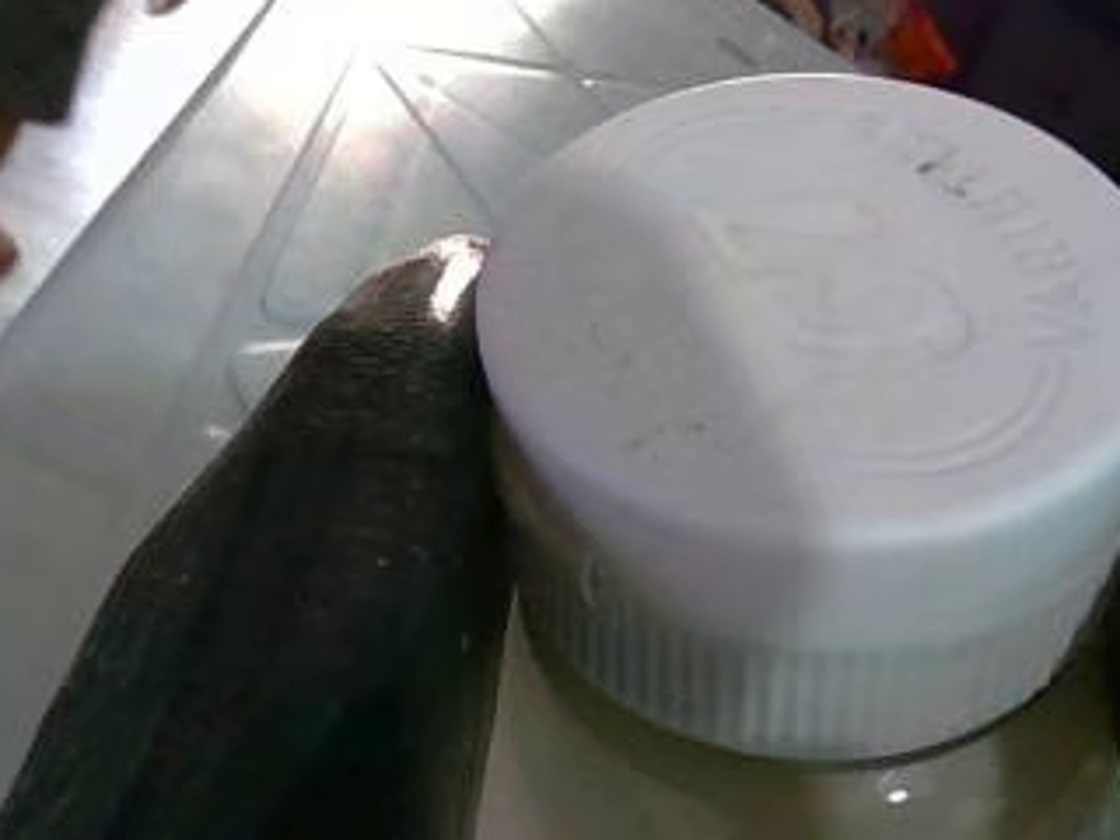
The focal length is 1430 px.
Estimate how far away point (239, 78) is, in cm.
38.6
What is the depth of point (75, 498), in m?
0.217
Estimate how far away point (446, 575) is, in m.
0.062
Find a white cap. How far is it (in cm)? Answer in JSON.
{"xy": [831, 334], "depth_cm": 7.0}
